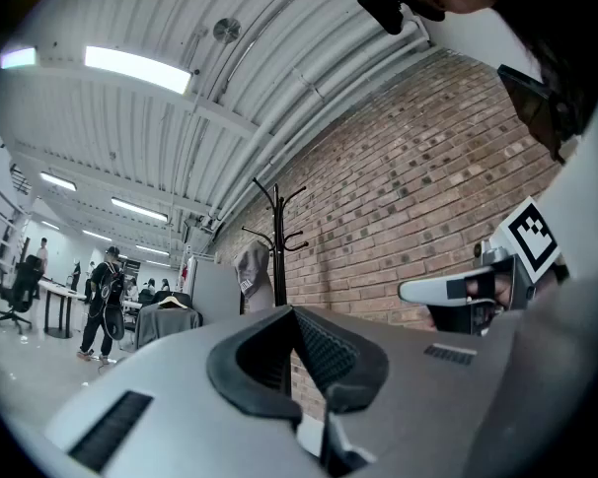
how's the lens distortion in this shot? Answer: strong fisheye, dark corners
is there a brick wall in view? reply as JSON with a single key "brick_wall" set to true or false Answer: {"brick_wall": true}
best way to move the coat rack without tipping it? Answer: hold the central pole, keep it upright
Who's farther from the camera here, the point at (161, 252) or the spot located at (253, 272)? Answer: the point at (161, 252)
distance from camera to the point at (204, 115)? A rough figure will do. Answer: approx. 1.1 metres
